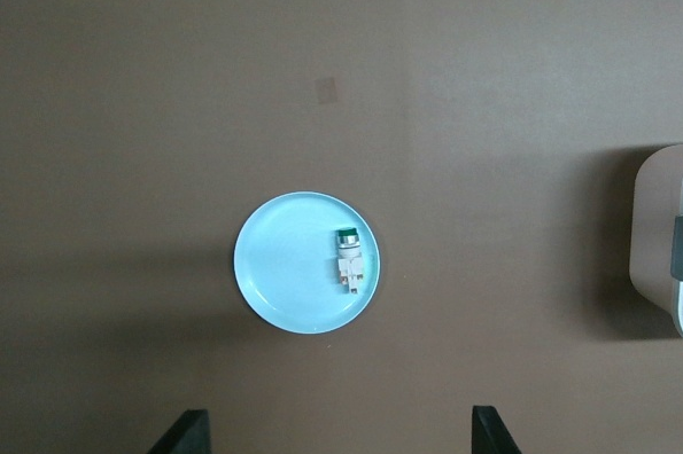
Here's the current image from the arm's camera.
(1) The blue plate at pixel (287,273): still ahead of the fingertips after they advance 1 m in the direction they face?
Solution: No
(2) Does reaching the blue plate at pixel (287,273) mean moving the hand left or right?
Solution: Left
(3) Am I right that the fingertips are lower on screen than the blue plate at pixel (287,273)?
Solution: Yes
